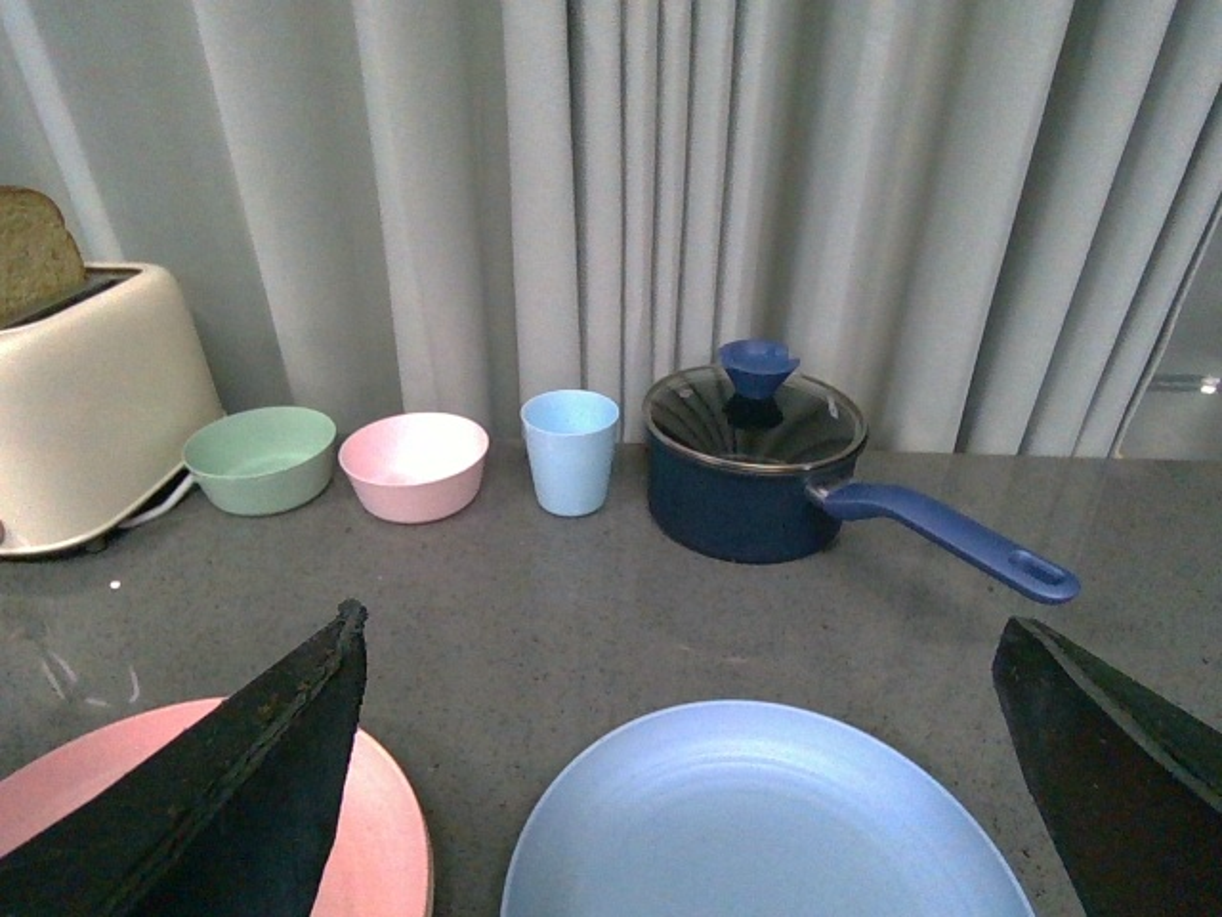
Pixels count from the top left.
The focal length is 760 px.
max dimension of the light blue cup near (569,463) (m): 0.104
